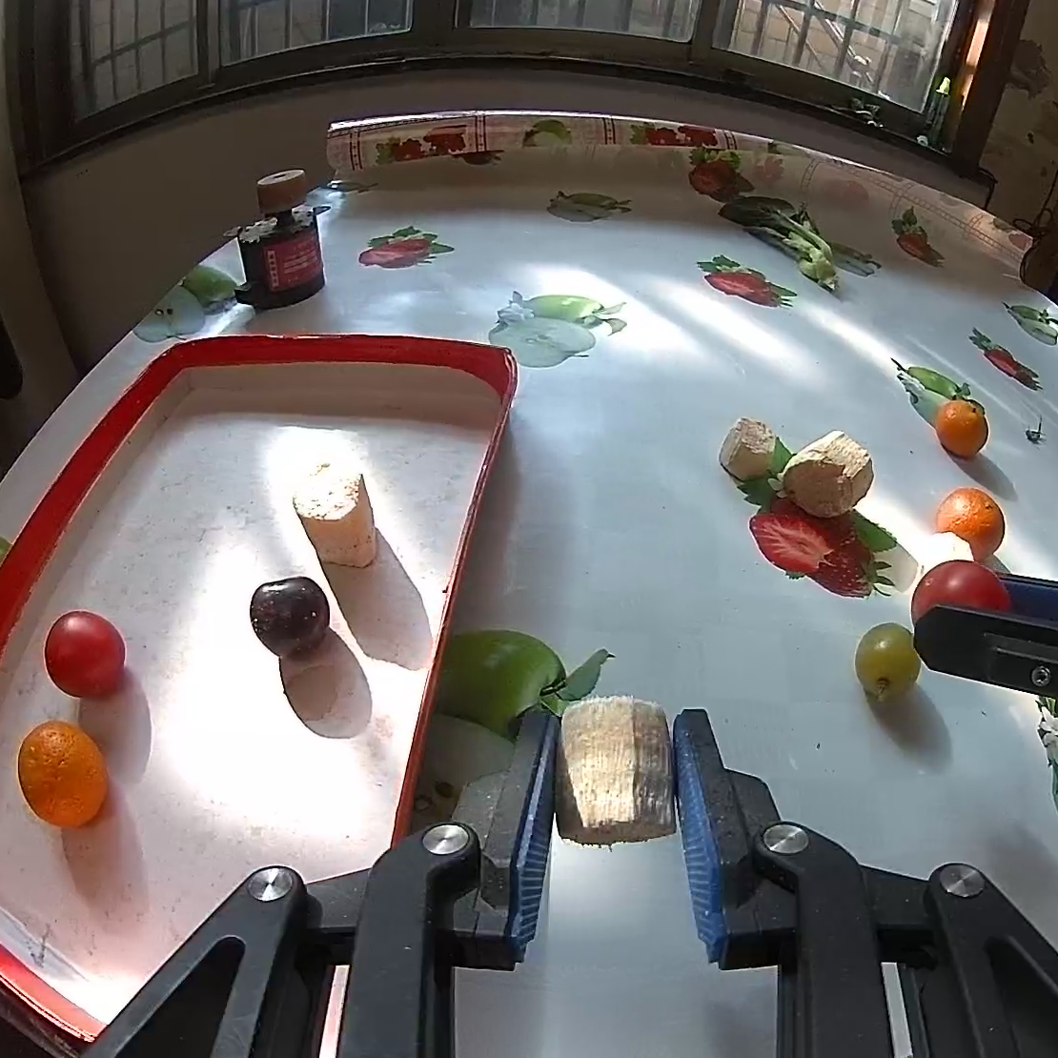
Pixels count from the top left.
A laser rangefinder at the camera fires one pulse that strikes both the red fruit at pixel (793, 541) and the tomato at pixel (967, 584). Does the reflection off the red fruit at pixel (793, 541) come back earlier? no
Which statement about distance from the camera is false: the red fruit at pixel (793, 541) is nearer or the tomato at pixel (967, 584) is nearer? the red fruit is nearer
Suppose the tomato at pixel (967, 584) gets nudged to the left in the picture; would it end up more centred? yes
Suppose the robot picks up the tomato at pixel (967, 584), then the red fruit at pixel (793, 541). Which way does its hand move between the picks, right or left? left
